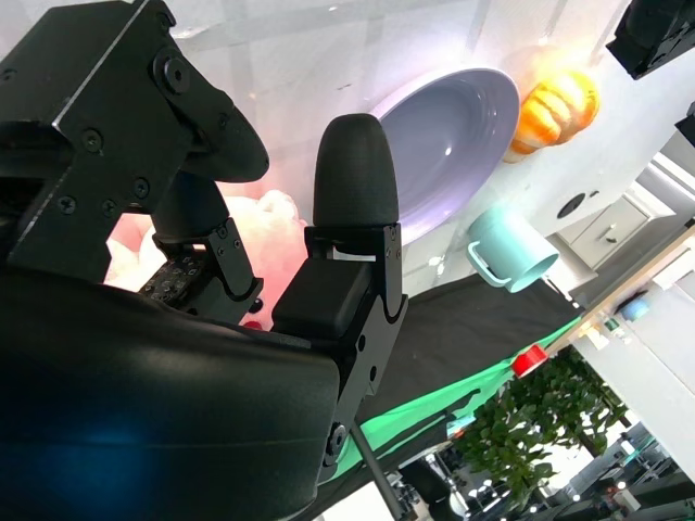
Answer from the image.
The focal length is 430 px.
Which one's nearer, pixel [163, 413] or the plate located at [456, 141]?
pixel [163, 413]
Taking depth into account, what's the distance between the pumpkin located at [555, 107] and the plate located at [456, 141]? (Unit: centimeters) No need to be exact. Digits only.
9
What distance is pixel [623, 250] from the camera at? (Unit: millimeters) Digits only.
1796
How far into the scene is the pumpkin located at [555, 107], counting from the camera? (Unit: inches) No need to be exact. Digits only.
15
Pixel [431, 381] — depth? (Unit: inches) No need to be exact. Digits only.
36
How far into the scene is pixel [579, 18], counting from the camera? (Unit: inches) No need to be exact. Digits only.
13
